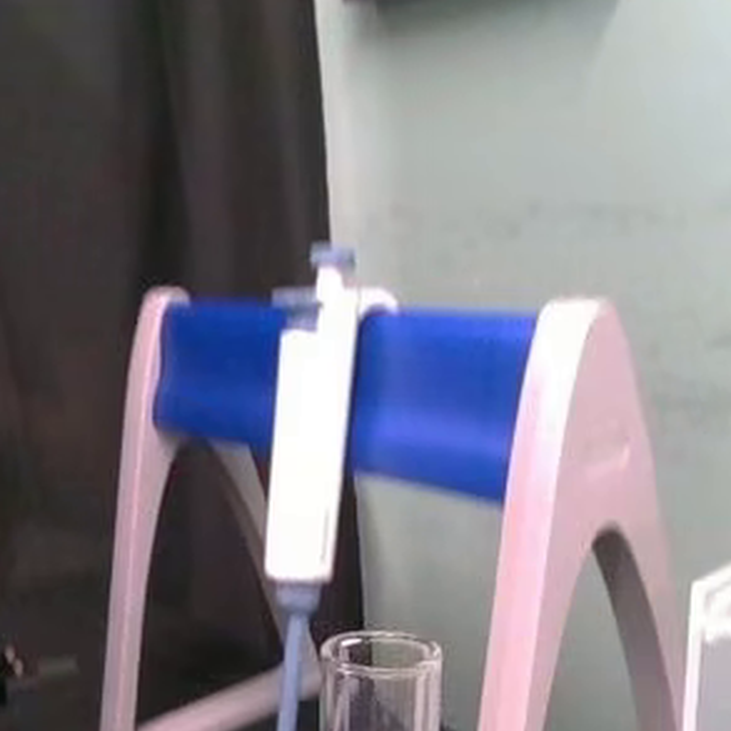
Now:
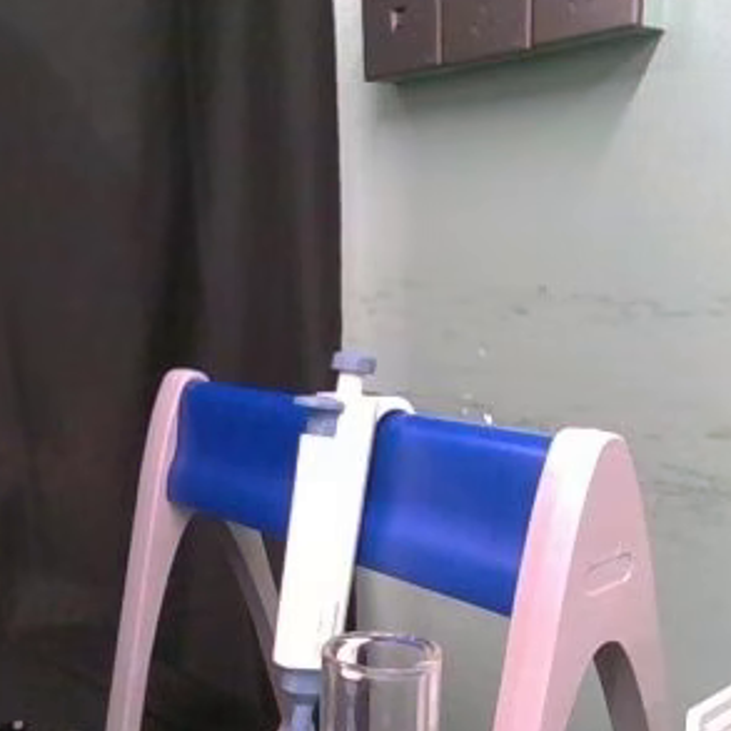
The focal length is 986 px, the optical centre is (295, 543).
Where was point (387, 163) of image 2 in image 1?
[371, 86]
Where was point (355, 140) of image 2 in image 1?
[336, 64]
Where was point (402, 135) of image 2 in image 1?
[385, 56]
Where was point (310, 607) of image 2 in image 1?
[301, 513]
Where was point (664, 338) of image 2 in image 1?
[662, 246]
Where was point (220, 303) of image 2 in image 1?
[206, 239]
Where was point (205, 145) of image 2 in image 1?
[183, 76]
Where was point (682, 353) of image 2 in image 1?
[680, 261]
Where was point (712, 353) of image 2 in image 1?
[711, 258]
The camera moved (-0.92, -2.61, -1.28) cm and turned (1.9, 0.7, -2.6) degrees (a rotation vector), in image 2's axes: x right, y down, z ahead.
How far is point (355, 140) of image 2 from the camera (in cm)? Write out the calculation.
In image 1: (336, 64)
Lens distortion: small
Corrected for the turn = (336, 64) rotated by (-1.9, -0.7, 2.6) degrees = (344, 106)
Parallax in y = 106 - 140 = -34 px
Pixels from centre = 106 - 543 = -437 px
Depth = (focal length * move down - pixels from centre * move ahead) / parallax = (986 * (-2.61) - (-437) * (-1.28)) / (-34) = (-2573.46 - 559.36) / (-34) = -3132.82 / (-34) = 92.1 cm
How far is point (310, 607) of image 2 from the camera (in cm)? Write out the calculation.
In image 1: (301, 513)
Lens distortion: small
Corrected for the turn = (301, 513) rotated by (-1.9, -0.7, 2.6) degrees = (290, 546)
Parallax in y = 546 - 607 = -61 px
Pixels from centre = 546 - 543 = 3 px
Depth = (focal length * move down - pixels from centre * move ahead) / parallax = (986 * (-2.61) - 3 * (-1.28)) / (-61) = (-2573.46 - (-3.84)) / (-61) = -2569.62 / (-61) = 42.1 cm
